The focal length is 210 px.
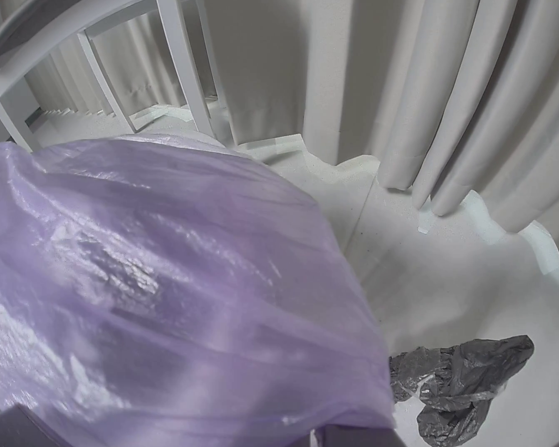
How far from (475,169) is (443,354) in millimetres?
265

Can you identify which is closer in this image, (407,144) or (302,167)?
(407,144)

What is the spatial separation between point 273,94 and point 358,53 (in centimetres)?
20.3

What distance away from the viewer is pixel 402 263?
1.025ft

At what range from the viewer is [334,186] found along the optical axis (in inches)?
16.44

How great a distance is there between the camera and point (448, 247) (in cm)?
31.3

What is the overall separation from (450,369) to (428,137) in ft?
0.989

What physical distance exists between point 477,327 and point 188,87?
0.576 meters

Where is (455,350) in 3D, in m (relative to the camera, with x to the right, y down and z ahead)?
(0.159, 0.117, 0.137)

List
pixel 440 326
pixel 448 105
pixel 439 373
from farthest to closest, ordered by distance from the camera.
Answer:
pixel 440 326, pixel 448 105, pixel 439 373

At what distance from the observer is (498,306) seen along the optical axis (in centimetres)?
23.5

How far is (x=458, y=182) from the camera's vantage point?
0.264 meters

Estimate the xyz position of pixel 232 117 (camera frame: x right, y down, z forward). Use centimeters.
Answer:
(-10.4, -22.4, 43.3)

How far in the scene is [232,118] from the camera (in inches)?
17.15

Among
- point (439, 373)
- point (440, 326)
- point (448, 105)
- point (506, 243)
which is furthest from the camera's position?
point (506, 243)

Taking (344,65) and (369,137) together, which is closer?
(344,65)

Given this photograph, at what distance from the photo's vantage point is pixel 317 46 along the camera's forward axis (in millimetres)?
276

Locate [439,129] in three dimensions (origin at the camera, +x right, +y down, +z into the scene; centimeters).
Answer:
(22.3, -14.0, 24.2)

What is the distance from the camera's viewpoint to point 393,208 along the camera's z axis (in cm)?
37.4

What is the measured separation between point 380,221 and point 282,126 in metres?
0.302

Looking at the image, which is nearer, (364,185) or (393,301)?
(393,301)

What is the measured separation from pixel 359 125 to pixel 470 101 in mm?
198

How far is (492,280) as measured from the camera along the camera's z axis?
0.863ft
